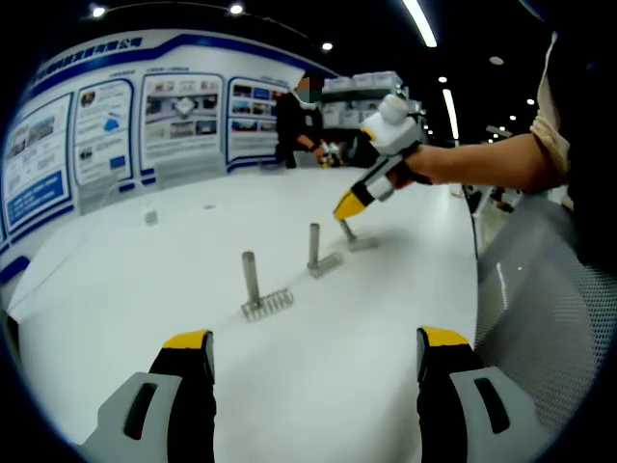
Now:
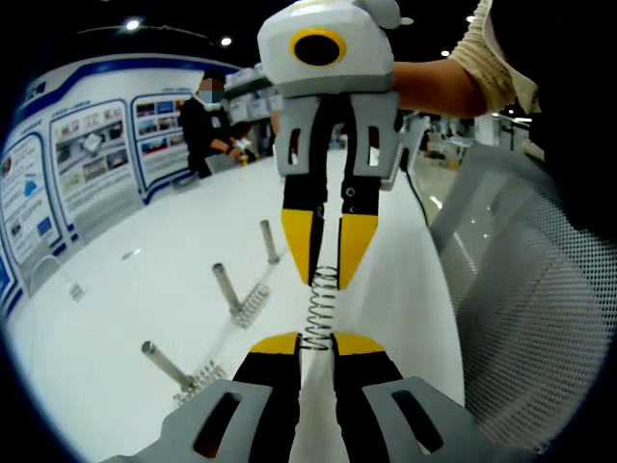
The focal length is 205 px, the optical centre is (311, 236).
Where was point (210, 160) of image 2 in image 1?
[297, 154]
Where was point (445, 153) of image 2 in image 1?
[515, 207]
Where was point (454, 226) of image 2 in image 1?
[497, 259]
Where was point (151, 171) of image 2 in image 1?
[237, 148]
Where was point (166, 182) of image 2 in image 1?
[251, 162]
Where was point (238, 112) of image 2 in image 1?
[331, 117]
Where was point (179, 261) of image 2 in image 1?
[265, 224]
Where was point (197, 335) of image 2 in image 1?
[273, 274]
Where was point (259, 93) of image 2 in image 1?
[353, 104]
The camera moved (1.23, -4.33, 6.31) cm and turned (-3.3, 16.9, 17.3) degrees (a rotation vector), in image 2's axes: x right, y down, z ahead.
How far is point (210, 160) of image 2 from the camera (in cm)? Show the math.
In image 1: (297, 154)
Lens distortion: too large to triangulate
Depth ~ 128.7 cm
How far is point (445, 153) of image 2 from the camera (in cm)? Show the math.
In image 1: (515, 207)
Lens distortion: too large to triangulate
Depth ~ 364.9 cm
